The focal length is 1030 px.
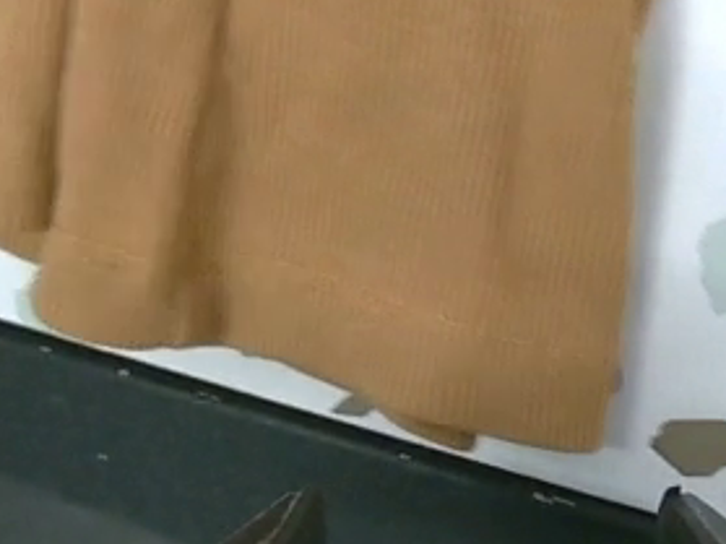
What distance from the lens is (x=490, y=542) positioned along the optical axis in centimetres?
18.3

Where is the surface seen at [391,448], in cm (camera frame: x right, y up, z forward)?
(0.5, -3.2, 18.7)

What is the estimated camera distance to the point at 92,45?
0.168 metres

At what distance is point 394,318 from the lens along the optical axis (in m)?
0.167

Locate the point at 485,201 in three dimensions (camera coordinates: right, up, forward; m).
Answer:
(0.019, 0.011, 0.161)

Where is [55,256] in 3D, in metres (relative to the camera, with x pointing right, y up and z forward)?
(-0.049, 0.002, 0.174)

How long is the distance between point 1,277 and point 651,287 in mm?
123

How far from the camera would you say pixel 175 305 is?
0.569ft

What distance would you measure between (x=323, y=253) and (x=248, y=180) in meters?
0.017

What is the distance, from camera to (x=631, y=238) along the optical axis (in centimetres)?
15.9

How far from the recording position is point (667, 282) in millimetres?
162

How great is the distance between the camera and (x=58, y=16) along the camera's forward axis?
6.75 inches

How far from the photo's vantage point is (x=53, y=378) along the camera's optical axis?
0.207m

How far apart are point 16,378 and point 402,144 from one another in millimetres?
96

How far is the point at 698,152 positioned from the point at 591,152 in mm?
17

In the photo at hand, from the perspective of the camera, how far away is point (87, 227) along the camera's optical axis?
0.564ft

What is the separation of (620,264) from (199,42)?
73 mm
